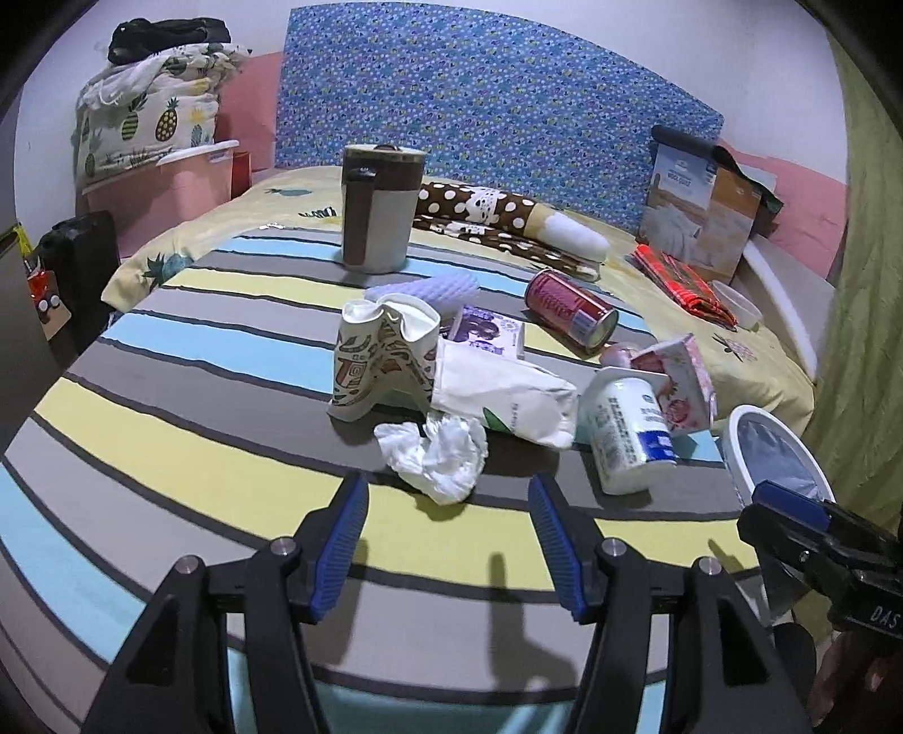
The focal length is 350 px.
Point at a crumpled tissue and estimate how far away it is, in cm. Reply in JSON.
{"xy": [435, 452], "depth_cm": 15.0}
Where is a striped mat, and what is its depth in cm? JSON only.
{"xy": [170, 429], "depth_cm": 16.1}
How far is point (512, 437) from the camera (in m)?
0.215
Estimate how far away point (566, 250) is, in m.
0.696
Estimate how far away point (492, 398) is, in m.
0.167
